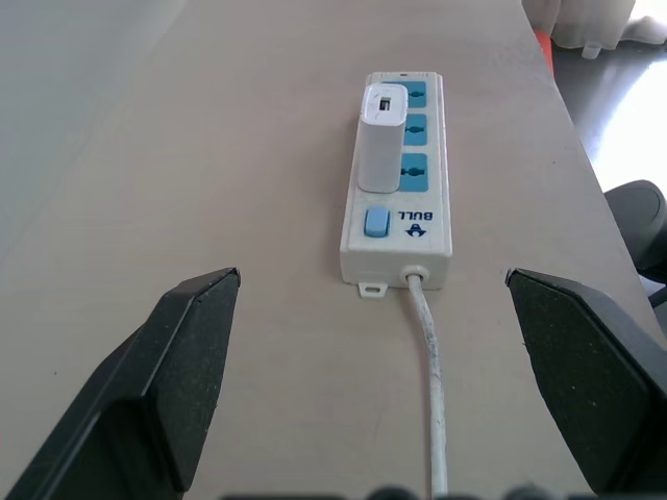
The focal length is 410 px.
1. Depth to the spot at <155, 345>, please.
6.5 cm
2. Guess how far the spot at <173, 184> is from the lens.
29.7 cm
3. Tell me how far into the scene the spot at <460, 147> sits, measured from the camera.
30.6 cm
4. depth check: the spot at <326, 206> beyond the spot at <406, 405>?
yes
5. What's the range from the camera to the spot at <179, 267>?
25.1 cm
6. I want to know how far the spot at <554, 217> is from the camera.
26.0 cm
